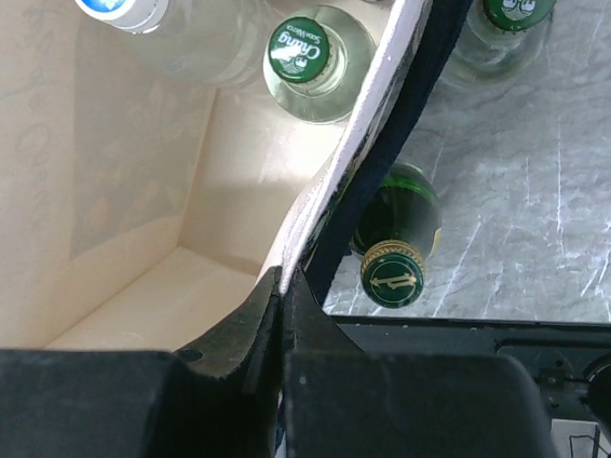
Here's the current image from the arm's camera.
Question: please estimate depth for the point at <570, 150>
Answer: Approx. 323mm

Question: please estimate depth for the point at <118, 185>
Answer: Approx. 277mm

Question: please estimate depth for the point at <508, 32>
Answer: Approx. 168mm

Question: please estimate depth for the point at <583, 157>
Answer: Approx. 322mm

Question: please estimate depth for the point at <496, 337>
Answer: Approx. 368mm

